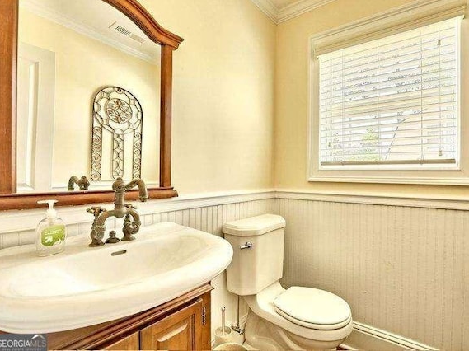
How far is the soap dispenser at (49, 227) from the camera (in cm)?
75.6
